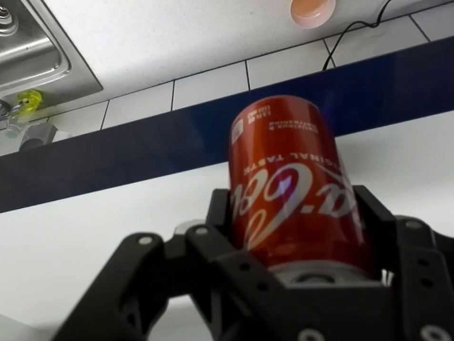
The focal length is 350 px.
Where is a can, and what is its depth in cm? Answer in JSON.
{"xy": [296, 221], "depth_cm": 12.4}
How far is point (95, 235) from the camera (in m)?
0.303
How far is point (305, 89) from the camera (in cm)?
26.4
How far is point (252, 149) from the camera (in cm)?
15.8
